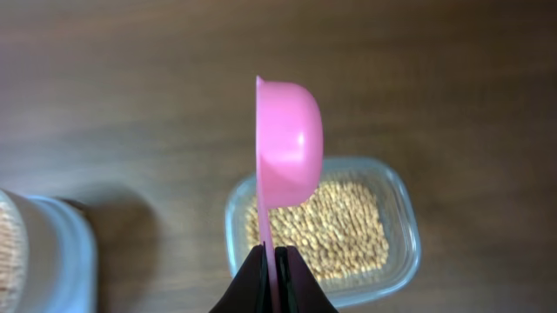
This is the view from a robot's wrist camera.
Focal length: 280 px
Question: Do you think point (x=250, y=245) or point (x=442, y=88) is closer to the camera?
Answer: point (x=250, y=245)

Question: Do you think point (x=330, y=210) or point (x=77, y=117) is closer to the camera?
Answer: point (x=330, y=210)

Question: Tell me the distance between point (x=77, y=117) and point (x=214, y=270). Answer in centimetres. A rough figure will do. Leave out the unit.
Answer: 26

Question: Is point (x=221, y=138) less than 80 centimeters away from where the picture was taken?
Answer: Yes.

Question: Please determine how far apart point (x=221, y=138) and point (x=442, y=88) are. Answer in centimetres. A rough figure will do. Leave out the unit.
Answer: 28

